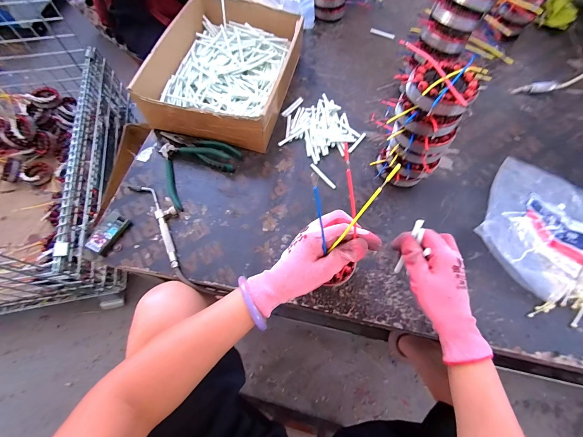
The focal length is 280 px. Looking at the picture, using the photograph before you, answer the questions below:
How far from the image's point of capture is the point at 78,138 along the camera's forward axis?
0.790 metres

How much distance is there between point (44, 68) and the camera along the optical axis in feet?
3.302

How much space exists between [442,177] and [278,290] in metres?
0.397

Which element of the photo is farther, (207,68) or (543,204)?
(207,68)

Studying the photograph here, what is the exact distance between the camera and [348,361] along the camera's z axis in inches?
34.87

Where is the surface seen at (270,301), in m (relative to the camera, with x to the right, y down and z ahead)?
(-0.024, 0.096, 0.318)

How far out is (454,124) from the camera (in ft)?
1.259

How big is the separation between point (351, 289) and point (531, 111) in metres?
0.582

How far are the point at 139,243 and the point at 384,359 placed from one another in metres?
0.806

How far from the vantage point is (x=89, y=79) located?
35.63 inches

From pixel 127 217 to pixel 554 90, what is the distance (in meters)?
0.925

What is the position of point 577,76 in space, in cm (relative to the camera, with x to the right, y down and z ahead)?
(64.3, -32.0, 61.4)

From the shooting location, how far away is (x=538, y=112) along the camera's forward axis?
23.51 inches

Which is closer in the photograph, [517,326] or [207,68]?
[517,326]

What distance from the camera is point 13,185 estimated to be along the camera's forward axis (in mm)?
1004

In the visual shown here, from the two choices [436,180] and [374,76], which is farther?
[374,76]

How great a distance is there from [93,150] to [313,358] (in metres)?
0.950

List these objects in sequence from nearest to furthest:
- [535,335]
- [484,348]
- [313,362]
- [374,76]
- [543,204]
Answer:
[484,348]
[535,335]
[543,204]
[374,76]
[313,362]

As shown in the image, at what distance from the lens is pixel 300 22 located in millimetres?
579

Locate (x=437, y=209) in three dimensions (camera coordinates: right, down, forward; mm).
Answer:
(262, -15, 491)

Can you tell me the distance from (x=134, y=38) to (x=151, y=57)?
562mm

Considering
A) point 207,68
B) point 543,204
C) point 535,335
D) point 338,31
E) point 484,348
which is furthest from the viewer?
point 338,31

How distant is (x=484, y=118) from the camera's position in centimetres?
58.8
